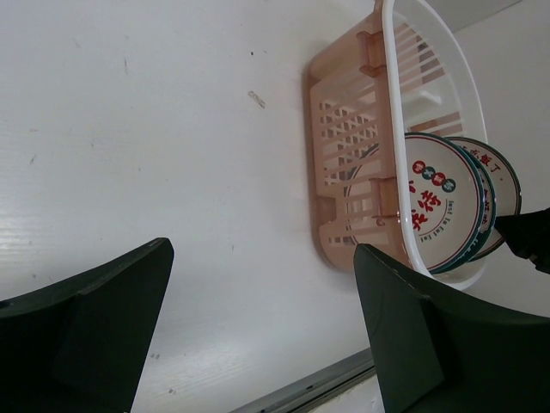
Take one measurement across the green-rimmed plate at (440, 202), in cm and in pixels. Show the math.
Physical span: about 17.1 cm
Edge pixels: (442, 137), (452, 270)
Span in the image = sqrt((452 - 442)^2 + (270 - 137)^2) = 133 px
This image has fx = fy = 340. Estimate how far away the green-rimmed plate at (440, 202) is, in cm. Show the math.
Distance from the camera = focal length * physical span / span in the image = 340 * 17.1 / 133 = 43.7 cm
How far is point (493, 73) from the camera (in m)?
0.801
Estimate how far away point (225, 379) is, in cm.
37.8
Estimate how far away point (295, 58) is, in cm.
52.6
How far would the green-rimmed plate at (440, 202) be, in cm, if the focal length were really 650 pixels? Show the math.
Distance from the camera = focal length * physical span / span in the image = 650 * 17.1 / 133 = 83.6 cm
